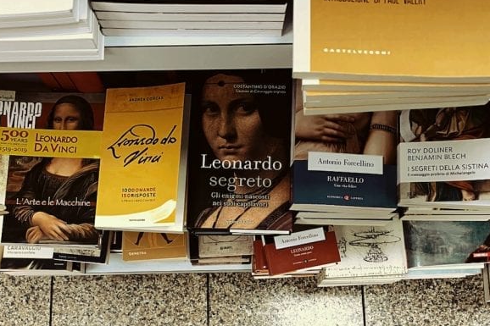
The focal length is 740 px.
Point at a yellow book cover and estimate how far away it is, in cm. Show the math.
Pixel: (141, 159)
Edges: (136, 229), (147, 88)
Span in the image = sqrt((147 - 136)^2 + (229 - 88)^2) = 141 px
Physical span ≈ 22.7 cm
Distance from the camera = focal length * physical span / span in the image = 740 * 22.7 / 141 = 119.1 cm
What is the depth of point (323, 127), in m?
1.22
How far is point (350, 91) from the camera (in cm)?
96.3
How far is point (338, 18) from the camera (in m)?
0.97
